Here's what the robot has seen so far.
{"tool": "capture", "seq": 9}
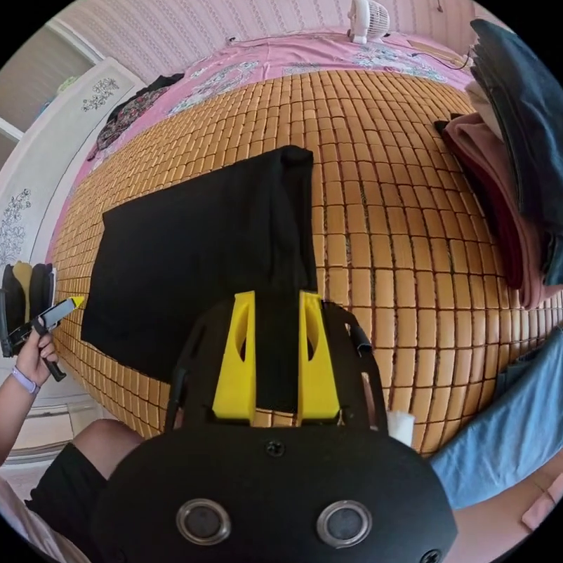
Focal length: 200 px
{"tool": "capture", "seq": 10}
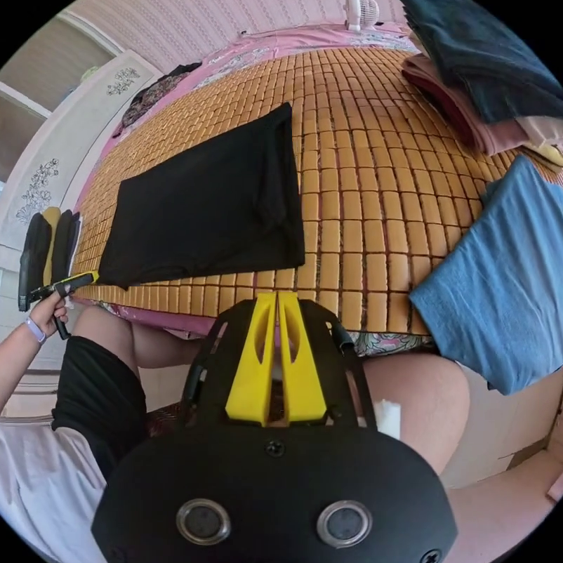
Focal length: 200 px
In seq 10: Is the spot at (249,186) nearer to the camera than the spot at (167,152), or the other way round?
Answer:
spot at (249,186)
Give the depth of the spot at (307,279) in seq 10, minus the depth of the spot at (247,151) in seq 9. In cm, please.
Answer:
-8.1
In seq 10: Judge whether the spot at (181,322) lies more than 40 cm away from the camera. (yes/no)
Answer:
no
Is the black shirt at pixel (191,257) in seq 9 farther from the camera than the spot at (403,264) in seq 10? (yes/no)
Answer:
yes
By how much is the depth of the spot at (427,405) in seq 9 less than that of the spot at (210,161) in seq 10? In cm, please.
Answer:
15.6
